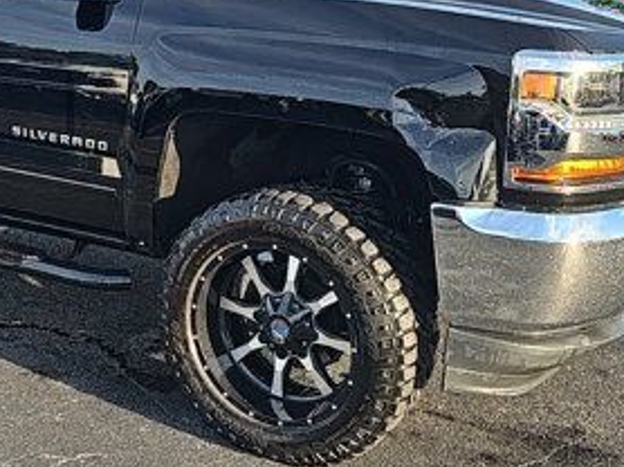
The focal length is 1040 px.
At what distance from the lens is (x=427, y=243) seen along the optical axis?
3.32m

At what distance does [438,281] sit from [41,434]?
55.0 inches

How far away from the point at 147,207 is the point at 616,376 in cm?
194

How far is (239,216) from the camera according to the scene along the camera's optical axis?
10.6ft

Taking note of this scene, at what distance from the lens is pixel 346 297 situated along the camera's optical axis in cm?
314

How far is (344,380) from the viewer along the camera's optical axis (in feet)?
10.7

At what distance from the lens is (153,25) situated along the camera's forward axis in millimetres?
3373

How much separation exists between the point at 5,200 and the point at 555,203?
2.02m

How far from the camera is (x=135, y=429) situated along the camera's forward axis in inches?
137

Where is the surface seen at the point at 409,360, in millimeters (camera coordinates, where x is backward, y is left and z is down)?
(-3129, -278, 366)

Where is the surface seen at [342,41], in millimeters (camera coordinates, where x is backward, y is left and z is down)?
(-3114, -89, -572)

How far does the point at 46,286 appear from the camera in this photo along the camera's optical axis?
4.86 metres

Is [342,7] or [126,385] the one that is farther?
[126,385]

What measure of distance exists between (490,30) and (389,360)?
0.98 meters

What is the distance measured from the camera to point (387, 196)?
349 cm

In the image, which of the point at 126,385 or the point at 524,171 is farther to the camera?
the point at 126,385

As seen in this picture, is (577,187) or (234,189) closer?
(577,187)

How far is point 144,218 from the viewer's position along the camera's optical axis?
3.55 m

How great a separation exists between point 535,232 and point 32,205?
1852 millimetres

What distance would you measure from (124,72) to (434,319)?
1.28m

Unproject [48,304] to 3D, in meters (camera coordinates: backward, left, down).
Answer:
(-4.64, 1.19, 0.32)
